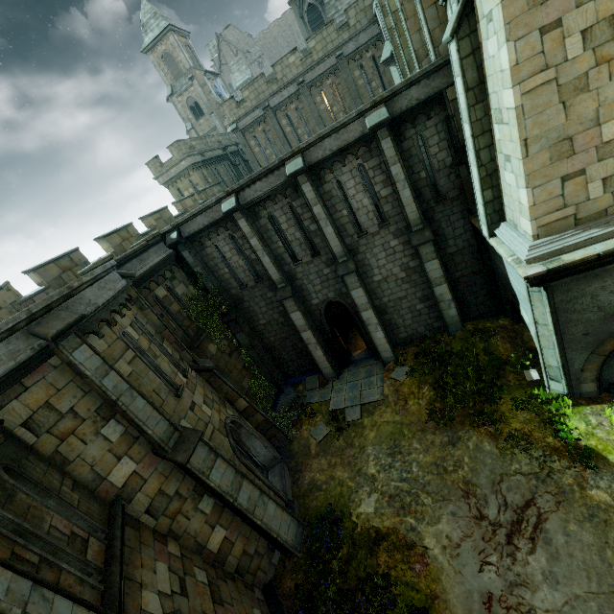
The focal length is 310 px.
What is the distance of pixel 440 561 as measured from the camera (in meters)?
8.07

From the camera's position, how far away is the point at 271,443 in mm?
13867

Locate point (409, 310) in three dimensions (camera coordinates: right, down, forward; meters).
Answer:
(4.76, 0.16, 14.29)

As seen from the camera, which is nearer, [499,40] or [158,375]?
[499,40]

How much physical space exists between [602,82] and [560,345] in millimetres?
6095

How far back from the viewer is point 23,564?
4.46 m

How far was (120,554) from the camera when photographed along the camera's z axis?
606cm

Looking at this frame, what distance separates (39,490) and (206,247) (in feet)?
36.0

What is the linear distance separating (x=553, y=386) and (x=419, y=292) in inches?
232

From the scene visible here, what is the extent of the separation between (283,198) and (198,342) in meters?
7.54

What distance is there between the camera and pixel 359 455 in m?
12.0

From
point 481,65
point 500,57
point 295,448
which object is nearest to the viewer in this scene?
point 500,57

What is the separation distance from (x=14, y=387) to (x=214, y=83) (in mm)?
53657

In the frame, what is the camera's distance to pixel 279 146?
85.4 ft

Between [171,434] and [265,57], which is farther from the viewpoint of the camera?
[265,57]

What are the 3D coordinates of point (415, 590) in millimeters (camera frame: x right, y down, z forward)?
(2786, 7254, 7855)

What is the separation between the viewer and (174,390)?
30.7 feet

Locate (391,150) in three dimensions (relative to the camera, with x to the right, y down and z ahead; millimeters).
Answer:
(2995, -5532, 10828)

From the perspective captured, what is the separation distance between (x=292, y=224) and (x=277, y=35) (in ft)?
252

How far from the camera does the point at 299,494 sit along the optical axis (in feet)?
39.6

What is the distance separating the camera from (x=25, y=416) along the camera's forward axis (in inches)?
246

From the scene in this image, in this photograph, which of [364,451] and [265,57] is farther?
[265,57]

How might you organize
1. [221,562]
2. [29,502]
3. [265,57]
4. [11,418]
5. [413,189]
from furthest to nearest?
[265,57] > [413,189] > [221,562] > [11,418] > [29,502]
